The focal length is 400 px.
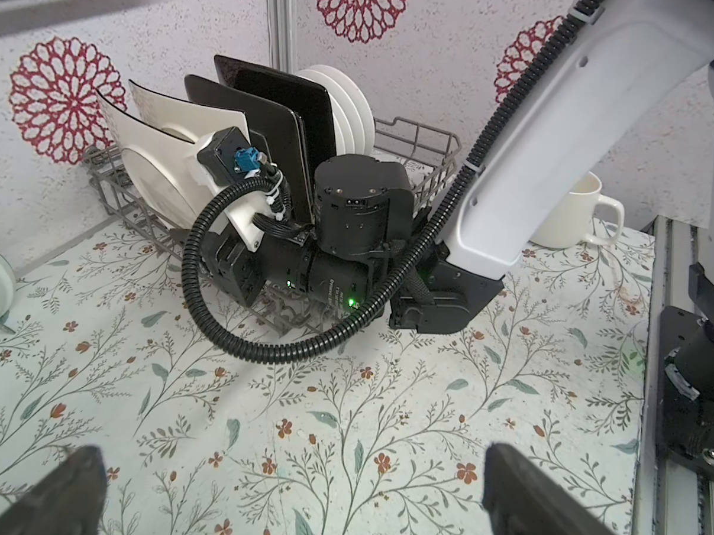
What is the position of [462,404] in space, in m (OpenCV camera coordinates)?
(0.103, 0.129, 0.434)

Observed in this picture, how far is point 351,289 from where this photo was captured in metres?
0.314

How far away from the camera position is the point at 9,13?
16.39 inches

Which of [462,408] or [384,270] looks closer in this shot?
[384,270]

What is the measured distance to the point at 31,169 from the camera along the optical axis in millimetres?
506

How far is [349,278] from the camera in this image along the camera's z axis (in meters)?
0.312

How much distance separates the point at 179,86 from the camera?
2.212 feet

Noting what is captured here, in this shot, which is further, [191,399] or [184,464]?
[191,399]

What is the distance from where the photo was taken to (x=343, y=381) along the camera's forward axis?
17.19 inches

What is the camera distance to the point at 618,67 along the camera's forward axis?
22.2cm

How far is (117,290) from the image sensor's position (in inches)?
19.48

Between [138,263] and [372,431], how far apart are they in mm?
382

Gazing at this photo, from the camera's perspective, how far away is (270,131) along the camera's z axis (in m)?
0.455

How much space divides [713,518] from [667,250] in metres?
0.370

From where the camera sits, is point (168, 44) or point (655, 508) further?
point (168, 44)

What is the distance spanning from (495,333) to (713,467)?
0.196 meters

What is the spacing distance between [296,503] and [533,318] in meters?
0.346

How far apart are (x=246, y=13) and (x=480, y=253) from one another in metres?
0.724

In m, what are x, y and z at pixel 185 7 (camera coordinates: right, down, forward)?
(-0.297, -0.422, 0.625)

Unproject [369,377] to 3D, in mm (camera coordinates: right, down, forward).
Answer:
(9, 110, 443)

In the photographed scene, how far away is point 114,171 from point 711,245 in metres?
0.741

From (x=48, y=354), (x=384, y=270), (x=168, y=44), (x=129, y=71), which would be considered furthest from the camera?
(x=168, y=44)

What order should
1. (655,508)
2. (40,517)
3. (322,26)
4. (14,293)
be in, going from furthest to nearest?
(322,26)
(14,293)
(655,508)
(40,517)
